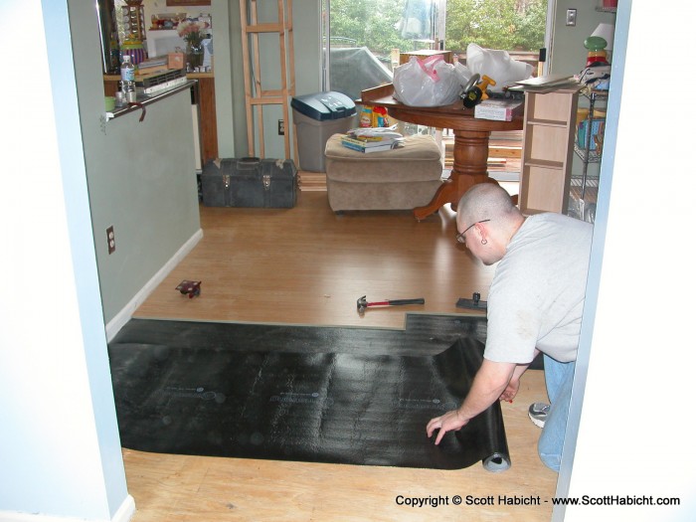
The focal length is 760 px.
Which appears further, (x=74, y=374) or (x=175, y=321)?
(x=175, y=321)

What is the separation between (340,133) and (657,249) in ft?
14.9

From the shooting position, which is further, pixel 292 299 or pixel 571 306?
pixel 292 299

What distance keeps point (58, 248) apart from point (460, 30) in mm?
5231

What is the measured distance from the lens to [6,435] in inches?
88.6

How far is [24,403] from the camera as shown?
2.20 meters

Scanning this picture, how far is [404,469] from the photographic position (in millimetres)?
2643

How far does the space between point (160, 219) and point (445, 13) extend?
3.35 metres

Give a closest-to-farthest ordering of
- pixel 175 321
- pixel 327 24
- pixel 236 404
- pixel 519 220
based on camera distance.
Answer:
pixel 519 220
pixel 236 404
pixel 175 321
pixel 327 24

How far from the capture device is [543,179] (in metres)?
4.45

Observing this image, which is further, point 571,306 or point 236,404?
point 236,404

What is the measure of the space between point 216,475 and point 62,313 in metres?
0.87

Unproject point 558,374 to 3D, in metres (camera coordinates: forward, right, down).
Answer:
(2.76, 0.76, 0.41)

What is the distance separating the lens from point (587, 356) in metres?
2.01

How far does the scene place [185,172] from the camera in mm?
4762

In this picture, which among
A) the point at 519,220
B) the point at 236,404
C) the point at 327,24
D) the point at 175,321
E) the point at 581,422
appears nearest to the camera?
the point at 581,422

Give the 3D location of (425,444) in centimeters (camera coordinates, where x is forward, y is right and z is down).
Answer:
(277, 28, 67)

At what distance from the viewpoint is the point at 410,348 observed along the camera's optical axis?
3.54 meters

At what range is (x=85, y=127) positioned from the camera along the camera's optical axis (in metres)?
3.33

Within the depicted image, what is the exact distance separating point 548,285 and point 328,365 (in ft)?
4.34

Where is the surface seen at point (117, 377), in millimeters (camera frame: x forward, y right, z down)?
(3260, -987, 499)

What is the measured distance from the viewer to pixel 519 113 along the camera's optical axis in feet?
15.7

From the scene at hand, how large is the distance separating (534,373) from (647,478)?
4.21 ft
